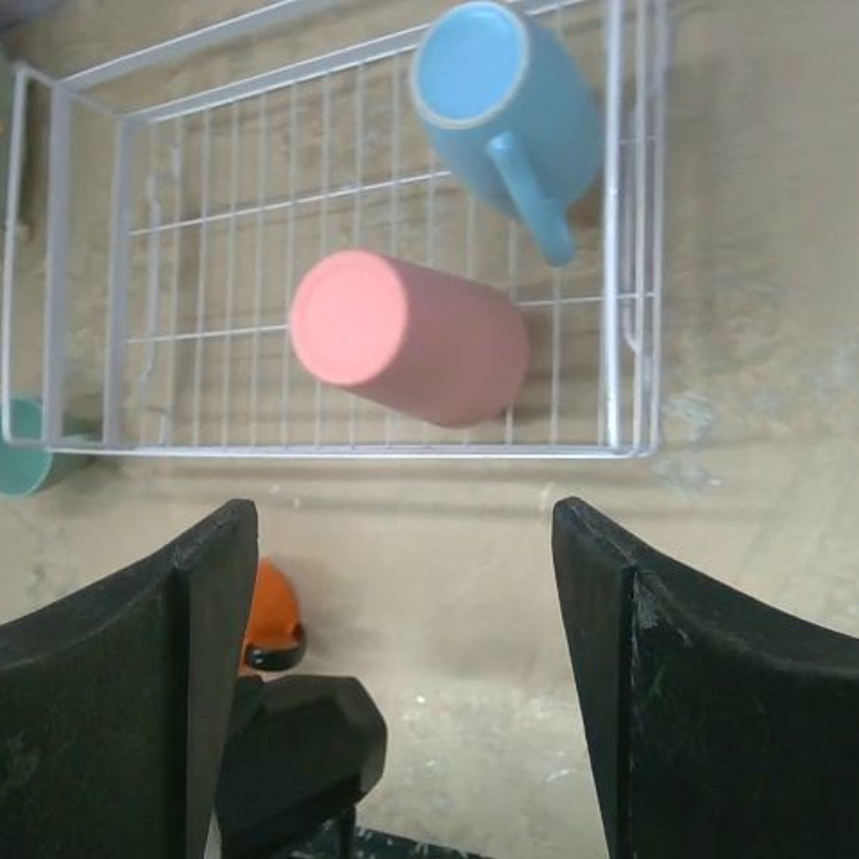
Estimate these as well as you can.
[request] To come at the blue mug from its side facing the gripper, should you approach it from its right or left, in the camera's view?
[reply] Left
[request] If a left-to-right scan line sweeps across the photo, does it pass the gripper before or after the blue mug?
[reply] Before
